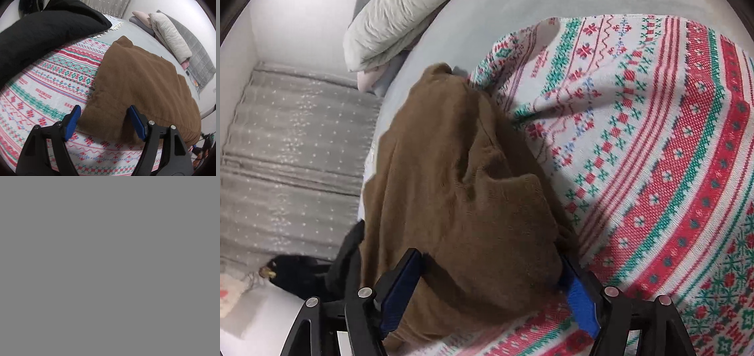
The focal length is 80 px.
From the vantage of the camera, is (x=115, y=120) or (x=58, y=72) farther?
(x=58, y=72)

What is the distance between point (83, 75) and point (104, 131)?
120mm

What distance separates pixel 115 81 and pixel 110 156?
125 millimetres

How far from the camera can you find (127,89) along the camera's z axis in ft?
0.448

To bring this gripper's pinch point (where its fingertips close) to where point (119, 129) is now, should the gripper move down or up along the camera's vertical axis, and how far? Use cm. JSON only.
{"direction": "down", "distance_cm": 2.7}

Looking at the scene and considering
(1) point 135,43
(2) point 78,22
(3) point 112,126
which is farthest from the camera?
(1) point 135,43

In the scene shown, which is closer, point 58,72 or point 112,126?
point 112,126

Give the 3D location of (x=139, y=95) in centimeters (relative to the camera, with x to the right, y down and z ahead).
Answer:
(5.8, 1.7, 13.3)

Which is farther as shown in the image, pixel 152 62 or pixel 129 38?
pixel 129 38

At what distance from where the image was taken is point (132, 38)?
477 mm

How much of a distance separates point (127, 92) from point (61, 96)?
0.378ft

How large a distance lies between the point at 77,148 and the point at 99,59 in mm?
214

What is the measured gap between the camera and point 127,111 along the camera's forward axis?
0.118 meters

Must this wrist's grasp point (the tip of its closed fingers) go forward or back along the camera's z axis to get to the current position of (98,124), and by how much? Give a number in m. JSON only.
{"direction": "back", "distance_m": 0.029}

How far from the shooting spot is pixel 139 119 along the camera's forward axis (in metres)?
0.082

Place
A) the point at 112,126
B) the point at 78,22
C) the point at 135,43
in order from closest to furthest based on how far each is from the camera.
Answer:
the point at 112,126 < the point at 78,22 < the point at 135,43

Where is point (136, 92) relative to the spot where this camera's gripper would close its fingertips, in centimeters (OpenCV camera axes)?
(5.5, -2.4, 0.5)

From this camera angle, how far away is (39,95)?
0.119m

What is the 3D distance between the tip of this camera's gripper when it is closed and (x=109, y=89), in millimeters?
29

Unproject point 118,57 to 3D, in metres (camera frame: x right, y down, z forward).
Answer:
(0.029, -0.064, 0.176)

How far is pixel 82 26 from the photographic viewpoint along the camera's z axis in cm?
23.5

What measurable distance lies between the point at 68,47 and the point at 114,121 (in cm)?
23.4

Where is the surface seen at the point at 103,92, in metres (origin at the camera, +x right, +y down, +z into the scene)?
(-0.002, 0.010, 0.127)

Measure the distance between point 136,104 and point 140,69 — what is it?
0.078 metres

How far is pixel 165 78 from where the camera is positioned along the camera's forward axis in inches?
7.94

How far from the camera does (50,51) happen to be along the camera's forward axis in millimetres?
182
